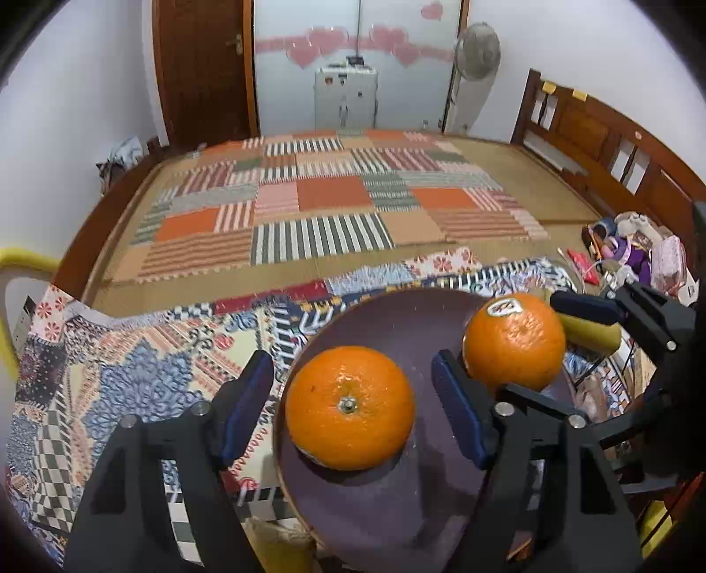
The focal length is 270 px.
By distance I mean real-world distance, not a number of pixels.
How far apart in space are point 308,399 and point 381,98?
6.849 ft

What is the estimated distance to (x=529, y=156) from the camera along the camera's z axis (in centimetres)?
115.3

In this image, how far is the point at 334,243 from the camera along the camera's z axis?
548mm

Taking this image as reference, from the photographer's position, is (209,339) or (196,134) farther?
(196,134)

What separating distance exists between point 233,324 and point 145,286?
1.399 feet

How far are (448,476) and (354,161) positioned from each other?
87.0 cm

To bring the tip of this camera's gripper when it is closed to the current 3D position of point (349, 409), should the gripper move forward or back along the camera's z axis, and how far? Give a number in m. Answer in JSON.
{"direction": "back", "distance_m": 0.024}

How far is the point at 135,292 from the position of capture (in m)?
0.436

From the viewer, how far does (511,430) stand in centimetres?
6.1

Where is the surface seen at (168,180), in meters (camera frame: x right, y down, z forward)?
(-0.669, -0.378, 0.760)

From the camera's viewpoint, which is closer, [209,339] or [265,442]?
[265,442]

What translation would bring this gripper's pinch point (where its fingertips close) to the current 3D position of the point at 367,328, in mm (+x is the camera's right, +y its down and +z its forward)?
(9, -6, 46)

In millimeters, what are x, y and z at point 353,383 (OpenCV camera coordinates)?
(0, 43, 114)

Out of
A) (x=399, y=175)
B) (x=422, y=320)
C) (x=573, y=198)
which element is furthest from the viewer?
(x=573, y=198)

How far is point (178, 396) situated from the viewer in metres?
0.154

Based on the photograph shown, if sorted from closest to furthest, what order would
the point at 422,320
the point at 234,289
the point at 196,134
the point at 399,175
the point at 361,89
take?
1. the point at 422,320
2. the point at 234,289
3. the point at 399,175
4. the point at 361,89
5. the point at 196,134

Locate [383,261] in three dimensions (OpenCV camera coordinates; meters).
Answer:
(0.057, -0.044, 0.518)

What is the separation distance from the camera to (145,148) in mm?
1600

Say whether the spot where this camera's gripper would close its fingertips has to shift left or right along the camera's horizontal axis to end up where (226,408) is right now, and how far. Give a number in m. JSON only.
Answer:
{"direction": "left", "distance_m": 0.041}

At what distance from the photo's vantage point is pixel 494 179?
2.773 feet

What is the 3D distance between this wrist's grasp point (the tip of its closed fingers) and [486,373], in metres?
0.075

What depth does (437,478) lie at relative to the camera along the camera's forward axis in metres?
0.121

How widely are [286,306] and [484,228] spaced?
582mm

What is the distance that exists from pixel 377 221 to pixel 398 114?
1645 mm

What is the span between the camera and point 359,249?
0.538m

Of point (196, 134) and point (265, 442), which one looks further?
point (196, 134)

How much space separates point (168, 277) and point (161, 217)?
0.276 m
